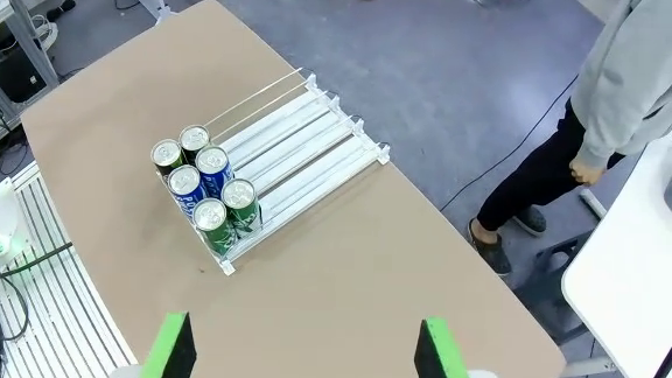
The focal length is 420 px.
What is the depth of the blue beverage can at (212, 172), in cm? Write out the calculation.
Actual span: about 4.8 cm
Opposite edges: (202, 177), (230, 166)
Apparent span = sqrt((230 - 202)^2 + (177 - 166)^2) = 30 px
Distance from the camera = focal length * actual span / apparent span = 420 * 4.8 / 30 = 67.2 cm
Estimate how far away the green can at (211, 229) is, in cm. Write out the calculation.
Actual span: about 4.4 cm
Opposite edges: (202, 235), (227, 219)
Apparent span = sqrt((227 - 202)^2 + (235 - 219)^2) = 30 px
Distance from the camera = focal length * actual span / apparent span = 420 * 4.4 / 30 = 61.6 cm
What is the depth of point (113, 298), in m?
0.702
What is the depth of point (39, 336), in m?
0.794
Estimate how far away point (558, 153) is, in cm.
102.0
